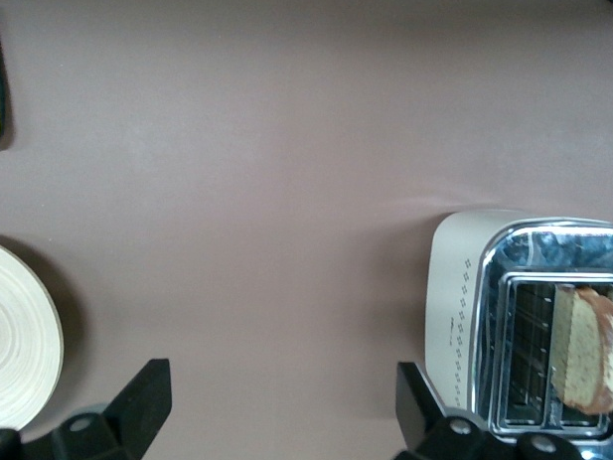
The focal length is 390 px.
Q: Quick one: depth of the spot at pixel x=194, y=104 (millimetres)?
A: 510
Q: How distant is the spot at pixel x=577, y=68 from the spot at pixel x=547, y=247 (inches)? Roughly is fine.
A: 12
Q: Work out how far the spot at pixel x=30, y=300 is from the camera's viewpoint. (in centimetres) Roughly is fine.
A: 51
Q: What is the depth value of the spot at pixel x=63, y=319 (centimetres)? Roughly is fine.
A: 55
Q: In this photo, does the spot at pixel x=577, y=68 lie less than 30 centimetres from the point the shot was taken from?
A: no
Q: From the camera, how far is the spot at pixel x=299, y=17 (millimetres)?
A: 495
